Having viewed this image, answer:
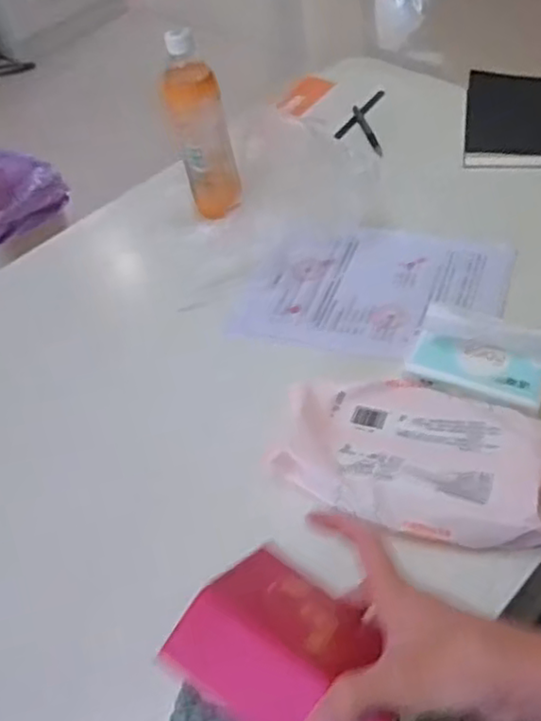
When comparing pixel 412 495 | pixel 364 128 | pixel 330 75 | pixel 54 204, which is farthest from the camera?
pixel 54 204

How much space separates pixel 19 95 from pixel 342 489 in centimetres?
214.0

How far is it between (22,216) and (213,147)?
0.630m

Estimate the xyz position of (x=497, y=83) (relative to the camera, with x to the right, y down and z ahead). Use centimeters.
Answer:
(34.5, -41.2, 104.3)

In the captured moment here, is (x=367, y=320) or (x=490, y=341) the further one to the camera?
(x=367, y=320)

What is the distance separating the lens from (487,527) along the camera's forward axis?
53.3 cm

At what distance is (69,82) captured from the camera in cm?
232.3

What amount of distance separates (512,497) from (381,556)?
20.5cm

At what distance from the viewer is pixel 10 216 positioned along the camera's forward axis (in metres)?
1.355

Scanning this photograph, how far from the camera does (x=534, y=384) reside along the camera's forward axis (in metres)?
0.587

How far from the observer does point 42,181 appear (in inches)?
54.89

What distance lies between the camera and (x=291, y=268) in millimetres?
825

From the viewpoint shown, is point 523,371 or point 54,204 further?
point 54,204

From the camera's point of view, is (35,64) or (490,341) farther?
(35,64)

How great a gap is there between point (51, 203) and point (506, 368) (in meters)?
1.033

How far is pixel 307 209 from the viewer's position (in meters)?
0.853

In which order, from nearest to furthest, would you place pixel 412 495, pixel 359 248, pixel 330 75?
1. pixel 412 495
2. pixel 359 248
3. pixel 330 75

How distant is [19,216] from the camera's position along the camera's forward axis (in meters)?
1.354

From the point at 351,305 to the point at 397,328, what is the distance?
0.067 m

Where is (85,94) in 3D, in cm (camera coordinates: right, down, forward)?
(-57.1, -82.6, 233.2)

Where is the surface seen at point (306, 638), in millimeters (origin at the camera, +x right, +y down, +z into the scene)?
(19, 146, 337)

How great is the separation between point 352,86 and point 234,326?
0.533 m

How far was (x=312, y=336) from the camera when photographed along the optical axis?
0.759 m
